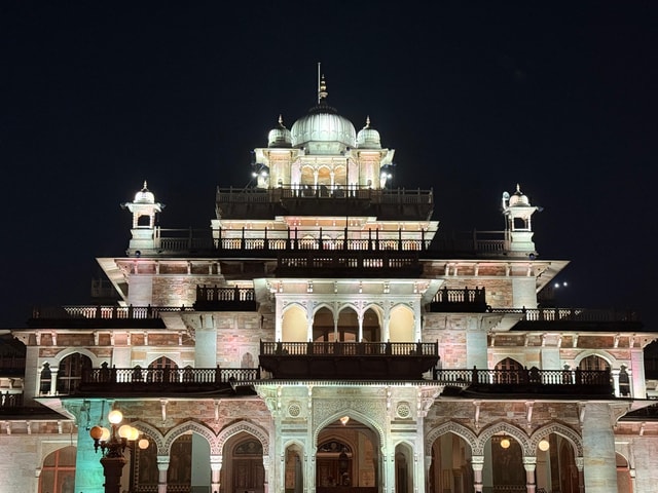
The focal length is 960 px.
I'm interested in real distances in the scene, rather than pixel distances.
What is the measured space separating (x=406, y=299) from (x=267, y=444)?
8.84m

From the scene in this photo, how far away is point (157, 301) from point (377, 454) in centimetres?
1458

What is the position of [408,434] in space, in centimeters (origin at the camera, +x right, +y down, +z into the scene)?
(342, 810, 4128)

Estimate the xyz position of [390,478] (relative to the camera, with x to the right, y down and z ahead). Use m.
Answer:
(2.59, 9.82, 40.72)

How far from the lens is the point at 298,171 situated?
57.5 meters

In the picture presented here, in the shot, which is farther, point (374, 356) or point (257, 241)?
point (257, 241)

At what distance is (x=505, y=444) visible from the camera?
144ft

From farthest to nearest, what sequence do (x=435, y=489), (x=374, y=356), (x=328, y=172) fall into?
(x=328, y=172), (x=435, y=489), (x=374, y=356)

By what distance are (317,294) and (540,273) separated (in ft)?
52.5

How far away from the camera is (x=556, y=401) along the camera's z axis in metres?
42.5

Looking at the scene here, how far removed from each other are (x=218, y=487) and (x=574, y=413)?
633 inches

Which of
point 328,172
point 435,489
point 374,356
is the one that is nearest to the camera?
point 374,356

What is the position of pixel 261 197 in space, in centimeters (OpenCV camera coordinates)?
(-387, -280, 5519)

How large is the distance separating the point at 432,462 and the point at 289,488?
291 inches

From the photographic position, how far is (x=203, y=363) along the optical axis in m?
46.2

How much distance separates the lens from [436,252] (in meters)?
51.2

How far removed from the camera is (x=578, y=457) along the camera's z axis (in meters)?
42.6

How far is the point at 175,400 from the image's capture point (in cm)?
4172

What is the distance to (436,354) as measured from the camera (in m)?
41.3

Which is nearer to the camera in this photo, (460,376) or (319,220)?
(460,376)

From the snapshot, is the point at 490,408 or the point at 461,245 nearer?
the point at 490,408

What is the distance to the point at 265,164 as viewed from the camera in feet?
195

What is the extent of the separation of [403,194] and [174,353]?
16249mm
